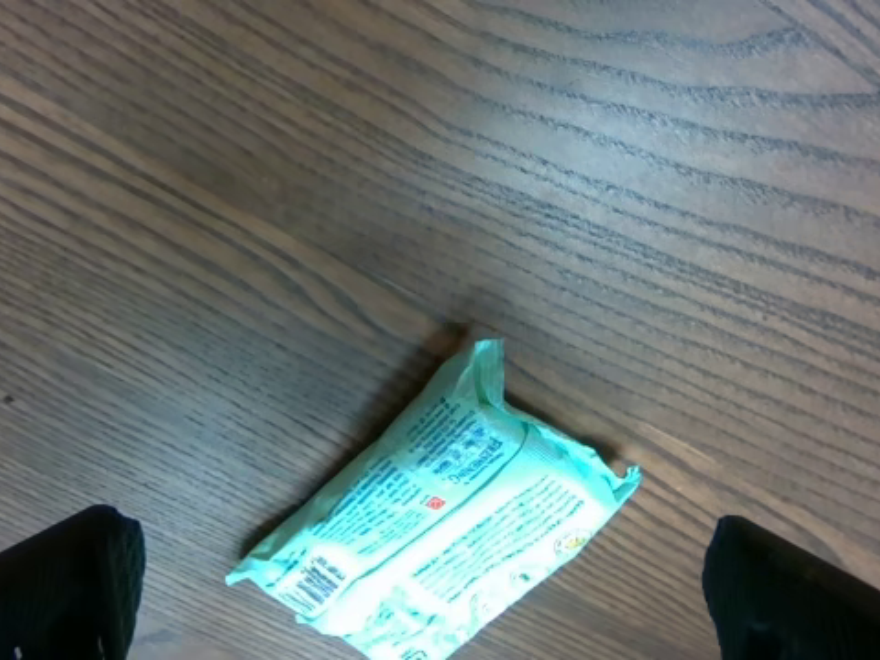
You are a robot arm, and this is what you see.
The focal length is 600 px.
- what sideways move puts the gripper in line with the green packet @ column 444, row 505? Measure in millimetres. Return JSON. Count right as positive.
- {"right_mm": 9}
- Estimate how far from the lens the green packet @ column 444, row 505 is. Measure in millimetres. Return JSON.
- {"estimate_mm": 181}
